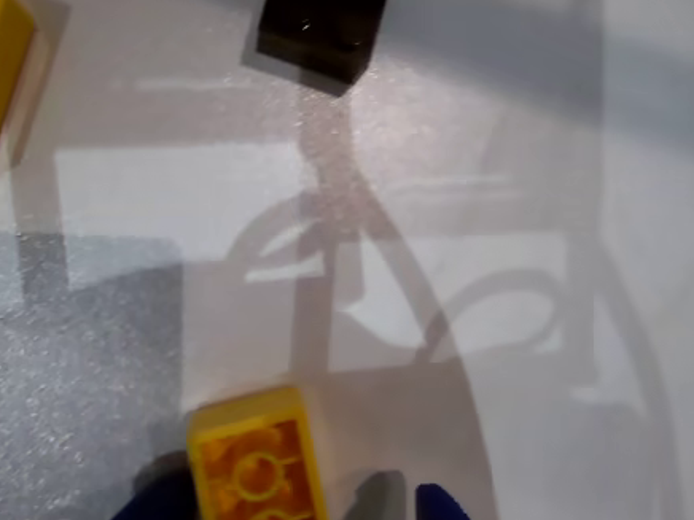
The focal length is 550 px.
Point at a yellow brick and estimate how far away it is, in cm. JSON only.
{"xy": [260, 488], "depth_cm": 8.7}
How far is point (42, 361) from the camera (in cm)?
9.1
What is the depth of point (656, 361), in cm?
11.3
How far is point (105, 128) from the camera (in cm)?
9.1
